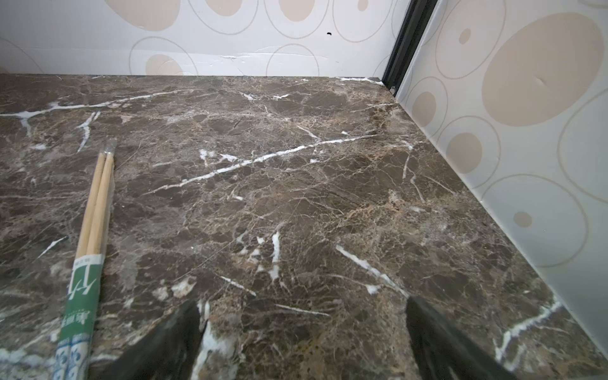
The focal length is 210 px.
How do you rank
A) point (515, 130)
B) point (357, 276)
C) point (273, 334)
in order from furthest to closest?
point (515, 130) → point (357, 276) → point (273, 334)

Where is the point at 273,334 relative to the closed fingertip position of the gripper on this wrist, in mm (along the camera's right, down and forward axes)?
(-21, 43, 50)

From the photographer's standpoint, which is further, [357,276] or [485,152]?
[485,152]

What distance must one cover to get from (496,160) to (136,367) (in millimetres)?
387

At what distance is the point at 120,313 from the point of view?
0.144 meters

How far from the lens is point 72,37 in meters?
0.313

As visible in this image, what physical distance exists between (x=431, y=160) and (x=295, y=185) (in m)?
0.183

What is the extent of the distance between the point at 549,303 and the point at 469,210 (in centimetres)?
9.0

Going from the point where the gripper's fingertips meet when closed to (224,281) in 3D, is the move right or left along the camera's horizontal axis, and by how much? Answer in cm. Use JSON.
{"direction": "left", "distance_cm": 6.1}

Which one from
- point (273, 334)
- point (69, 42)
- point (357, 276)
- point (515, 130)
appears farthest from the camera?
point (69, 42)

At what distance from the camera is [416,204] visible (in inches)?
8.94

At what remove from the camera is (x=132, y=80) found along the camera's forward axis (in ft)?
1.025

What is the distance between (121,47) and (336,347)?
0.474m

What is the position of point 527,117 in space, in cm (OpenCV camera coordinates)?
(26.1, -7.7, 24.7)

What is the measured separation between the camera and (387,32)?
1.283ft

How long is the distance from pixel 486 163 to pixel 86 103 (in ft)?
1.758

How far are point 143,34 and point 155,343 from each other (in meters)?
0.424

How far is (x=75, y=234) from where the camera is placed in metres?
0.172

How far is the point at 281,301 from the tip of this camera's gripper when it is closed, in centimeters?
7.0

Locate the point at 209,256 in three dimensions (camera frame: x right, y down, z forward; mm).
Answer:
(-76, 51, 172)

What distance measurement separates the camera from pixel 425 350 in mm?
83

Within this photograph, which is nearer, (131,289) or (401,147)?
(131,289)

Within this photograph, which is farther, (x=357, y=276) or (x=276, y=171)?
(x=276, y=171)

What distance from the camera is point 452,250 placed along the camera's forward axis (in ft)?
0.650

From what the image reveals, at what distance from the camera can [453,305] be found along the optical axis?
0.555ft

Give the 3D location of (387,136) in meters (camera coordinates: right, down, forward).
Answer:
(0.117, -0.067, 0.294)

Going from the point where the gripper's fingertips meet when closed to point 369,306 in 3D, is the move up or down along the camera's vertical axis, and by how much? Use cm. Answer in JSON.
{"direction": "down", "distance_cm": 3.3}
